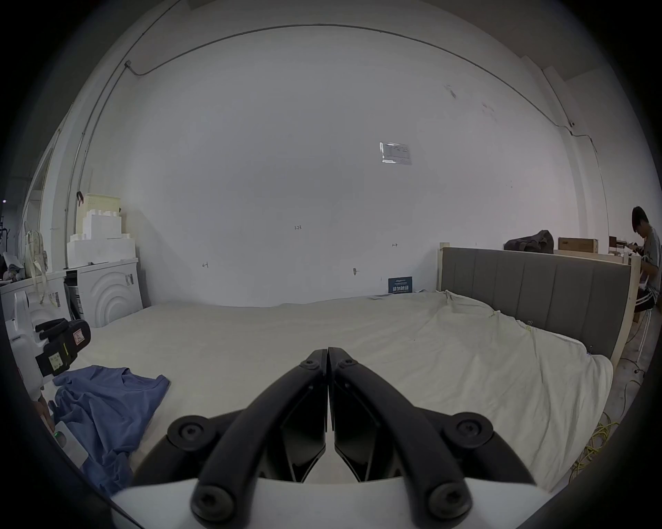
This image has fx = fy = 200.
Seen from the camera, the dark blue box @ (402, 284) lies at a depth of 1.249 meters.
